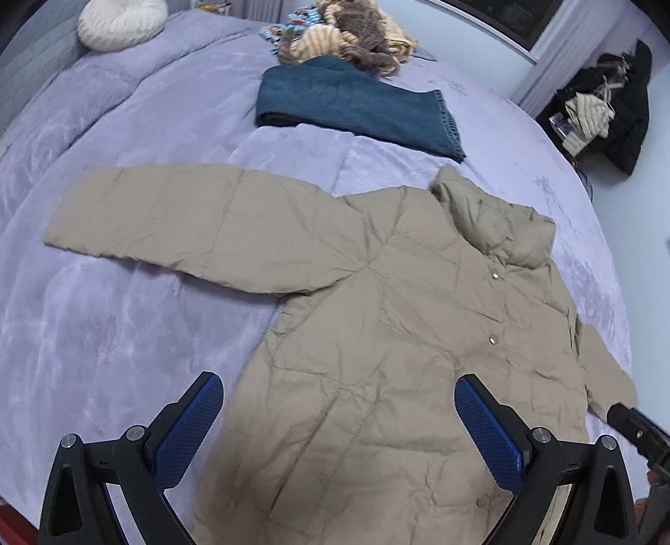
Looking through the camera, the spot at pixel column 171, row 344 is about 22.5 cm away.
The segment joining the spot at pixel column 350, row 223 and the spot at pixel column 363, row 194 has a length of 7.5 cm.
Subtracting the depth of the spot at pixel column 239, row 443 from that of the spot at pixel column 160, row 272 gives 5.5 cm.
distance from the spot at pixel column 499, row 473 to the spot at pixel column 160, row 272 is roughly 30.3 cm
